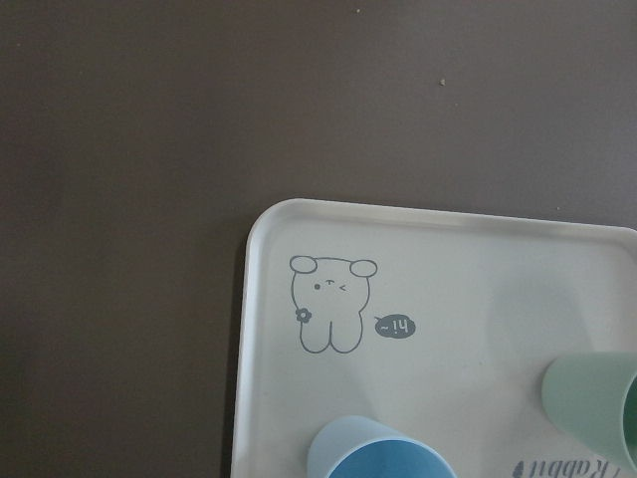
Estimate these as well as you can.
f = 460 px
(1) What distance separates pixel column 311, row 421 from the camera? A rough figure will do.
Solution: 30 centimetres
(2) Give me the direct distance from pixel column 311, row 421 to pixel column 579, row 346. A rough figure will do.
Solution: 20 centimetres
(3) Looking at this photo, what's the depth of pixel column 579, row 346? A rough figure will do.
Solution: 34 centimetres
